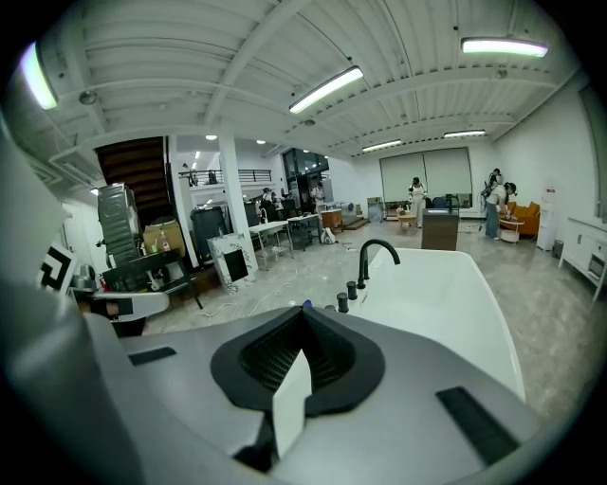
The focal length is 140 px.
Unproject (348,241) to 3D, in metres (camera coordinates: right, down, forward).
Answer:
(1.114, 0.036, 3.519)

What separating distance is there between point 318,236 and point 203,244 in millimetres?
2767

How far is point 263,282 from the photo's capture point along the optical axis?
6.844ft

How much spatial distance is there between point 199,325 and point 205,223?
1650mm

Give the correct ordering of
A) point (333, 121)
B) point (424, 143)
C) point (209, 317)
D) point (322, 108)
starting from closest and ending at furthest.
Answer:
point (209, 317)
point (322, 108)
point (333, 121)
point (424, 143)

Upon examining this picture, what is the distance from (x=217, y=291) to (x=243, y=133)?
2.946 meters

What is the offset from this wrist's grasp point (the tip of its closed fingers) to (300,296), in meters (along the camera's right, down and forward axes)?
(-0.042, 0.627, 1.550)

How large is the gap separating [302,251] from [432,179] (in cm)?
501.6

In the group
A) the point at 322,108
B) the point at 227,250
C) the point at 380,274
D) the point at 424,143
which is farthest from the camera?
the point at 424,143

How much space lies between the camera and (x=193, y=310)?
58.94 inches

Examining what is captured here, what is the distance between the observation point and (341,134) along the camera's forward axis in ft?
10.896

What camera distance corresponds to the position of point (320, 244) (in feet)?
11.778

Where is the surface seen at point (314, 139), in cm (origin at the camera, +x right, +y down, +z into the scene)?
(28.4, -281.7, 355.5)

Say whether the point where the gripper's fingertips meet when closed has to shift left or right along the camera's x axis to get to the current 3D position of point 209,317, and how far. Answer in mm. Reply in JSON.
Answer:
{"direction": "left", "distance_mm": 1095}

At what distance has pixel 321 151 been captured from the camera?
13.244 ft

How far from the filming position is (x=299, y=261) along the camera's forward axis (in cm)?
272.5

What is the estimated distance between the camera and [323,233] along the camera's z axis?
3.540 meters

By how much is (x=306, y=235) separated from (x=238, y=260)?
6.798 ft

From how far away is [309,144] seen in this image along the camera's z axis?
363.9cm

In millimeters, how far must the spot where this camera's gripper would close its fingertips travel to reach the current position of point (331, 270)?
2161

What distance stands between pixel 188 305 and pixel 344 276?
2.267 meters

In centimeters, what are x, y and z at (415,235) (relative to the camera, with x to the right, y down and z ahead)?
(282.1, -10.8, 309.6)

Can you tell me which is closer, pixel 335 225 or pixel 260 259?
pixel 260 259

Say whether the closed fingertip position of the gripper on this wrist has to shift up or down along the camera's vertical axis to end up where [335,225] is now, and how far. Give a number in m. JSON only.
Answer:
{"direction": "up", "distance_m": 0.471}

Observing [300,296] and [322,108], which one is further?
[322,108]

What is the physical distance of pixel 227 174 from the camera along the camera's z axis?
2.128 metres

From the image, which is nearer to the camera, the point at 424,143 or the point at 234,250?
the point at 234,250
